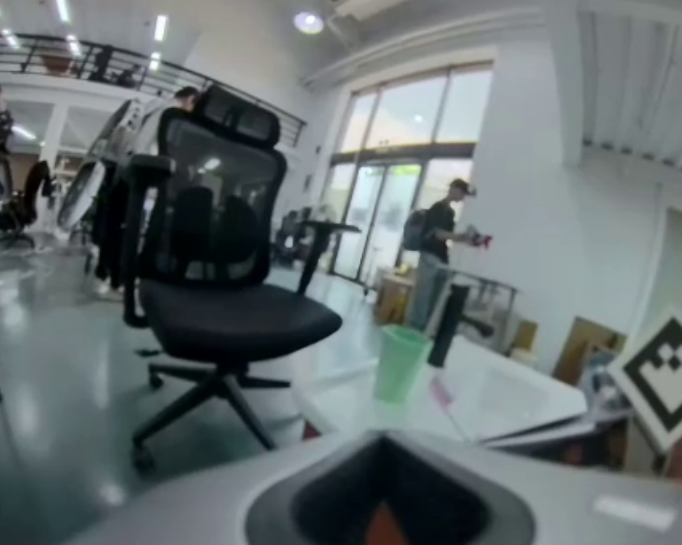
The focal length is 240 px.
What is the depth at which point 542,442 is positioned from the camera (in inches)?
4.06

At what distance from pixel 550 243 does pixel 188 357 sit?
3.098 metres

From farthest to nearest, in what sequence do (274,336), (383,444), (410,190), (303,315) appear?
1. (410,190)
2. (303,315)
3. (274,336)
4. (383,444)

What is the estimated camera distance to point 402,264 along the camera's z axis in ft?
11.994

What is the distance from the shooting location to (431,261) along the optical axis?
1995 millimetres

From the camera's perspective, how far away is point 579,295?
180.0 cm

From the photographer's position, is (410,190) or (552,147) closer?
(552,147)

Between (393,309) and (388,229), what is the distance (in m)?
1.939

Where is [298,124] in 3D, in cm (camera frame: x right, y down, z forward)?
(-108.8, -357.7, 558.1)

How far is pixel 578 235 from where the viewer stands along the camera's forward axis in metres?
1.881

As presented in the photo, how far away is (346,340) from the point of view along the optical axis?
192.9 centimetres

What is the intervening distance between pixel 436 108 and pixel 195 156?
430.9 centimetres

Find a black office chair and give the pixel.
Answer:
[224,285]

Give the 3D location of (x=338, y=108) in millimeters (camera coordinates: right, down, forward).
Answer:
(-143, -3664, 5040)

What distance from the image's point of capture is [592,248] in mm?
1757

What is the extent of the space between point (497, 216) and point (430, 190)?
131.1 cm

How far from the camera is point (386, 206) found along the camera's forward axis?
13.667ft

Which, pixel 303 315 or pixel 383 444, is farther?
pixel 303 315
